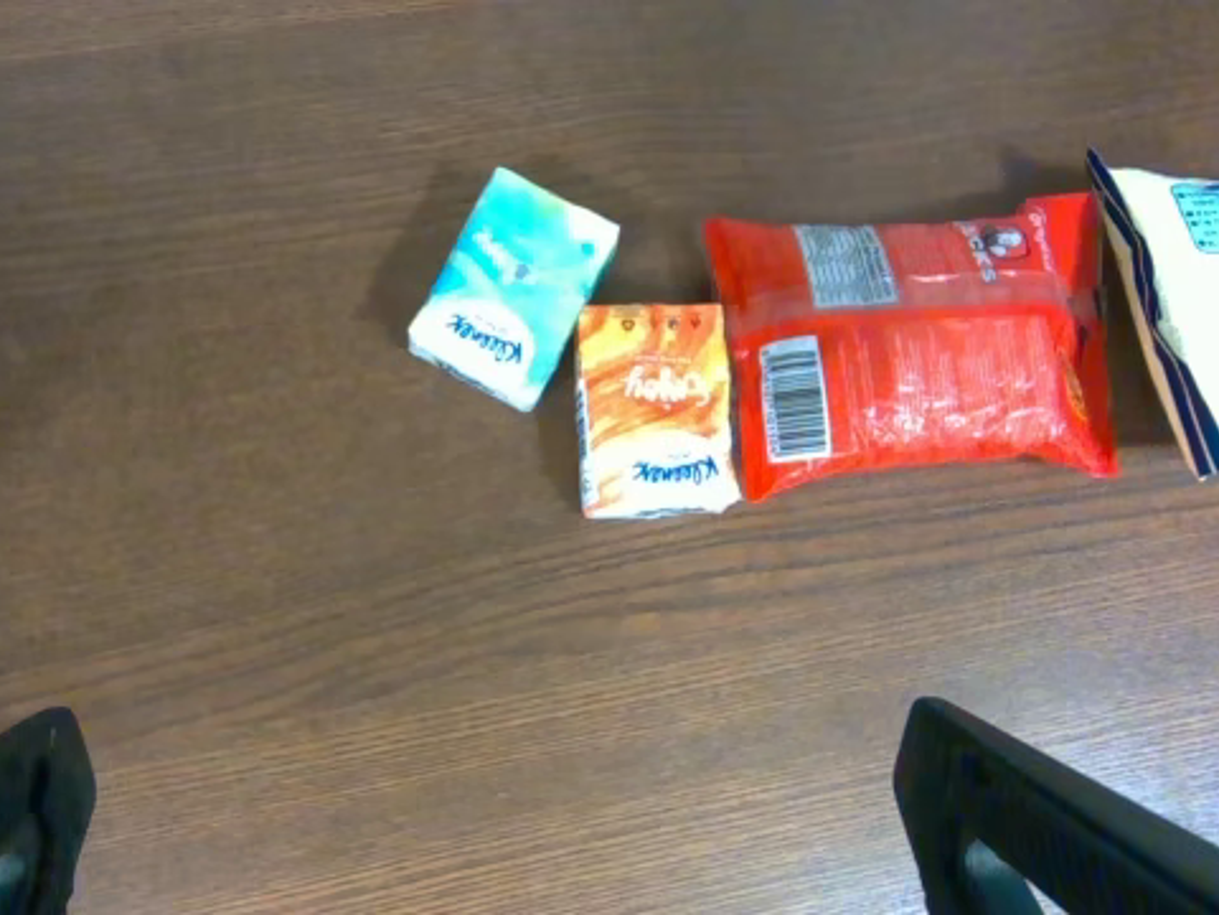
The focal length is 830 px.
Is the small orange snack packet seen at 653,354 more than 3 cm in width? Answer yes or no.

Yes.

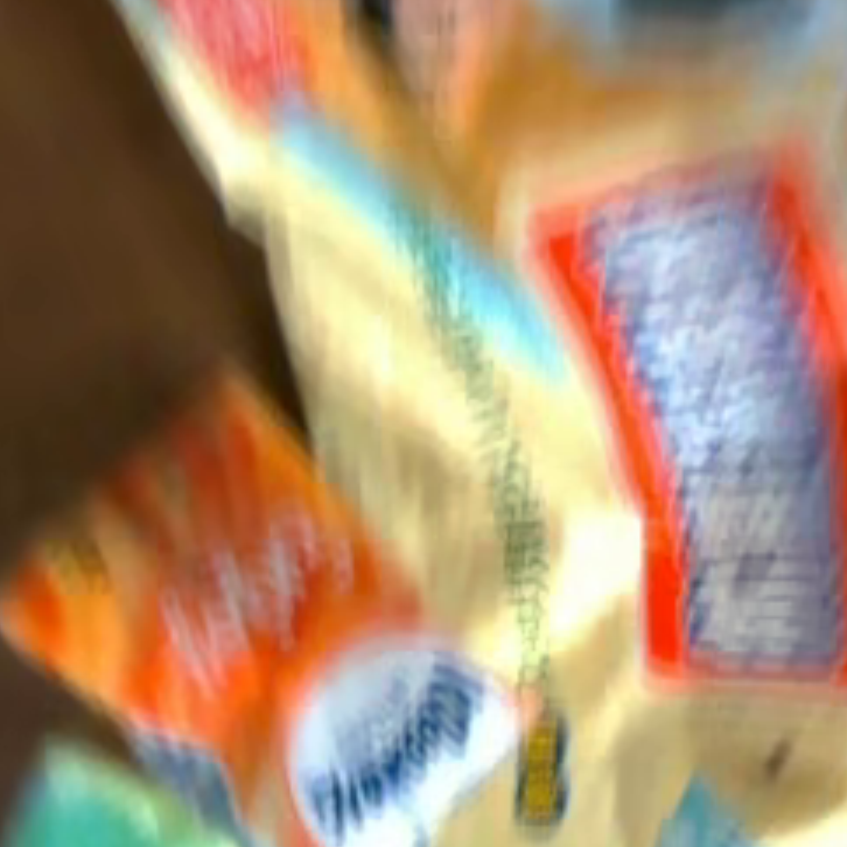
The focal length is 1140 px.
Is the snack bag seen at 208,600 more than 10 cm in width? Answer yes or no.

No.

